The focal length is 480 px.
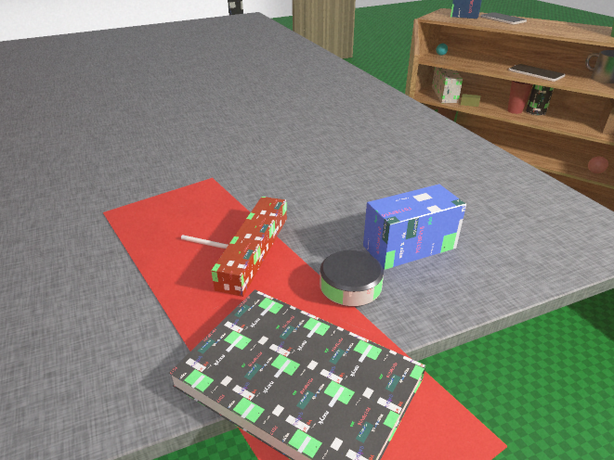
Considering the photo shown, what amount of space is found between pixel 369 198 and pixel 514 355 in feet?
2.69

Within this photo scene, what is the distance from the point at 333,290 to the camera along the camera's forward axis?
0.62 m

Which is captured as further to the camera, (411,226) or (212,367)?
(411,226)

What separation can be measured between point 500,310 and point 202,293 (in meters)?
0.40

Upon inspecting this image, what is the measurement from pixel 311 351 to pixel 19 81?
1364 millimetres

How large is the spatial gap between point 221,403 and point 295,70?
46.65 inches

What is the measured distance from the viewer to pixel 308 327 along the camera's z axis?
56.7 cm

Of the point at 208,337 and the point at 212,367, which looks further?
the point at 208,337

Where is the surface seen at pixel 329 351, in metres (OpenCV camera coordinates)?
(0.025, 0.138, 0.538)

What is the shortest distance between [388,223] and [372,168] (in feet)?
1.04

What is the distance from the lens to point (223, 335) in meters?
0.56

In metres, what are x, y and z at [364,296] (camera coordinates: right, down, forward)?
(0.074, 0.086, 0.617)

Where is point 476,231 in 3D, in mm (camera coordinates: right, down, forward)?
(271, 3, 772)

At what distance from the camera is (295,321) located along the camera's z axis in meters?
0.58

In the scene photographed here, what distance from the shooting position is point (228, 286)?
641 mm

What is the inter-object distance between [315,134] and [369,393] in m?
0.70

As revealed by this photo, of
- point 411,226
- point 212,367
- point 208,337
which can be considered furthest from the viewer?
point 411,226

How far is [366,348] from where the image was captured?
1.778 feet

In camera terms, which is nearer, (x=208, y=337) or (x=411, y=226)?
(x=208, y=337)

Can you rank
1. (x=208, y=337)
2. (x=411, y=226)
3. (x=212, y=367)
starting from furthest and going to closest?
(x=411, y=226)
(x=208, y=337)
(x=212, y=367)

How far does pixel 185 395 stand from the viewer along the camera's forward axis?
0.52 m

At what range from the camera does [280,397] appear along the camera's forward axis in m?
0.49

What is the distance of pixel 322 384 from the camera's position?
1.645 feet
